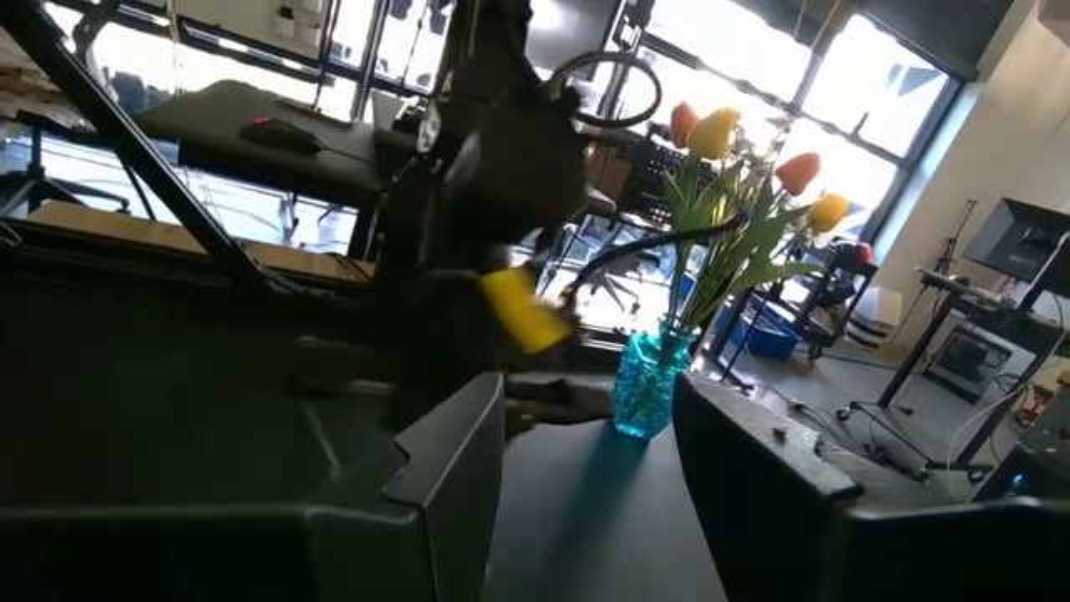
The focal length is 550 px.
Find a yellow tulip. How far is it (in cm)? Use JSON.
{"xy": [711, 132], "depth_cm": 45.3}
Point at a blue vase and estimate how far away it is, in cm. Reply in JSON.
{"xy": [656, 358], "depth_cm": 55.0}
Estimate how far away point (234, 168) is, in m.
0.88
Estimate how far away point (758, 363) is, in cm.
368.2
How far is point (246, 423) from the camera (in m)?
0.40
